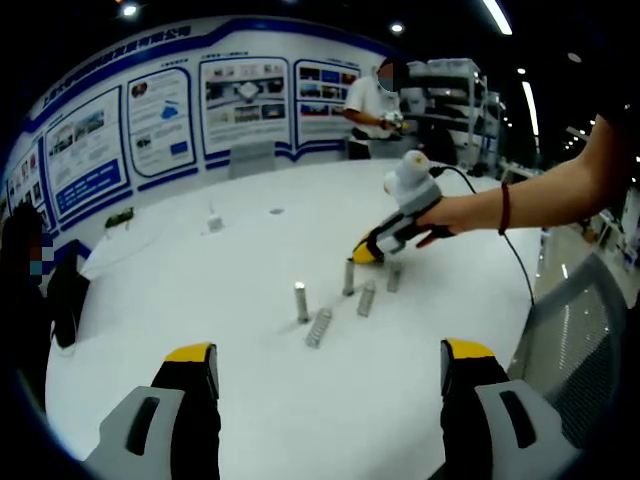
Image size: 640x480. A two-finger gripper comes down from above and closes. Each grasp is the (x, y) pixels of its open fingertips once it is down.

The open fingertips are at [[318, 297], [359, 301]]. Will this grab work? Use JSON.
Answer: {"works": false, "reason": "misses"}

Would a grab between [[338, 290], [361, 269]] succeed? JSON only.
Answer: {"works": true}

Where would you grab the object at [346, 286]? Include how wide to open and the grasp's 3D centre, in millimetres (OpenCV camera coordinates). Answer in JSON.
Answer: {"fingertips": [[330, 276], [367, 280]], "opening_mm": 50, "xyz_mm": [32, 45, 286]}

